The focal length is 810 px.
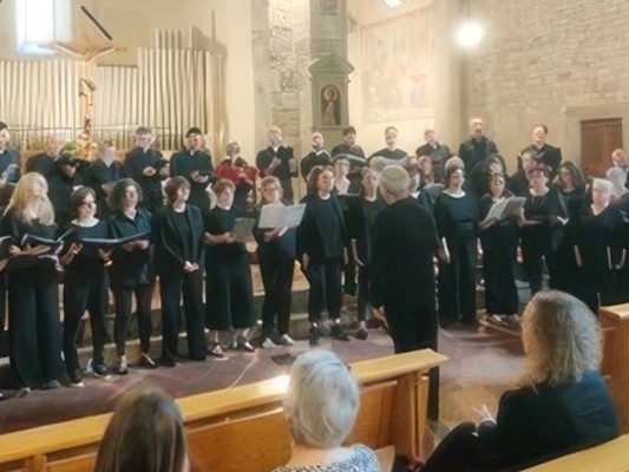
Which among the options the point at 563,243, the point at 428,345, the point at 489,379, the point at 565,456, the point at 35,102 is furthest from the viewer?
the point at 35,102

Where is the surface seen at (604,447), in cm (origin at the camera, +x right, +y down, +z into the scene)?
(102, 74, 288)

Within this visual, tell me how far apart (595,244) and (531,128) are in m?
6.72

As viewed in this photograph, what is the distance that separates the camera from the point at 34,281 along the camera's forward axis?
17.7ft

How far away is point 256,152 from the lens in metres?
12.9

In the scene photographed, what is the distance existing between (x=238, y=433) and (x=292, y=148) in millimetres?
8594

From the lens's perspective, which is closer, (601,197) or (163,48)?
(601,197)

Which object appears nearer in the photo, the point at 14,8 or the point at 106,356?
the point at 106,356

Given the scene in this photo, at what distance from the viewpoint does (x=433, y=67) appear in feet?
51.1

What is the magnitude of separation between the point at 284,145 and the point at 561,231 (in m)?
4.51

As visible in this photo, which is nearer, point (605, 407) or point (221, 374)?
point (605, 407)

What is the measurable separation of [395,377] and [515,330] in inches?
148

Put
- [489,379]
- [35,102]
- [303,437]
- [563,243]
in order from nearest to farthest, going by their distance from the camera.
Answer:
[303,437], [489,379], [563,243], [35,102]

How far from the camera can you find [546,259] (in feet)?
25.3

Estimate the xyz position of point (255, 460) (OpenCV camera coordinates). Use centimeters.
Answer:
(-25, 94, 339)

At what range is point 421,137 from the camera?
16.2m

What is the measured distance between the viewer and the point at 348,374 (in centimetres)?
244

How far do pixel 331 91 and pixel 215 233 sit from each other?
657 cm

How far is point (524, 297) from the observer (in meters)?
8.66

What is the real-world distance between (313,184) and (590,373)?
417 cm

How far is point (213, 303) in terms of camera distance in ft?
21.4

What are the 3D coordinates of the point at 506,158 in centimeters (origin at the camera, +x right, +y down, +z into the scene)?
(326, -131, 1388)

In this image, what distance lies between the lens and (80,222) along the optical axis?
19.0 ft
